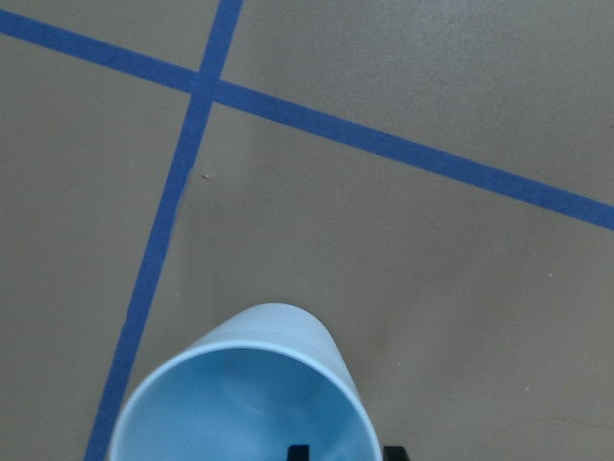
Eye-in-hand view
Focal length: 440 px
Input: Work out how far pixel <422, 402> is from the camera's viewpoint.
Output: about 206 millimetres
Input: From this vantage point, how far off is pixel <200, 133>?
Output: about 197 millimetres
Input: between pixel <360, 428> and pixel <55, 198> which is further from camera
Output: pixel <55, 198>
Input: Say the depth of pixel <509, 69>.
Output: about 190 millimetres
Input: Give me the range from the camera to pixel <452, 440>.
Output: about 207 millimetres
